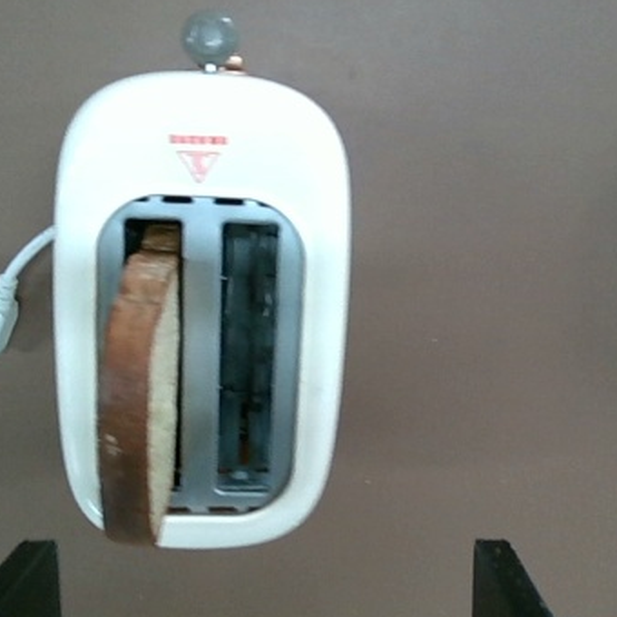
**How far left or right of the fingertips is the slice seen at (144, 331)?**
50 millimeters to the left.

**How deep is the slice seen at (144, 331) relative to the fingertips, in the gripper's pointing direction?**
About 90 millimeters.

